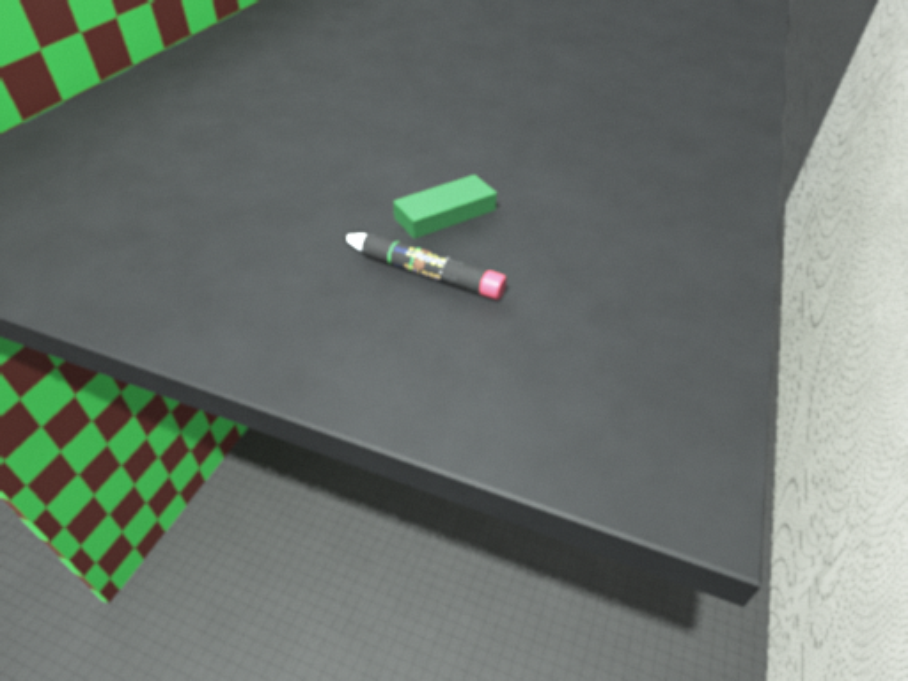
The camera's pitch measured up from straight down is 45 deg.
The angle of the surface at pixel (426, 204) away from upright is 89 deg.
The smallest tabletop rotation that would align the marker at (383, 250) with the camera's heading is 64 deg.
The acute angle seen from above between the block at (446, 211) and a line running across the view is 32 deg.
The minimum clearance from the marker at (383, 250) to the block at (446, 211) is 0.025 m.
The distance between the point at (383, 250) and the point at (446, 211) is 0.071 m.
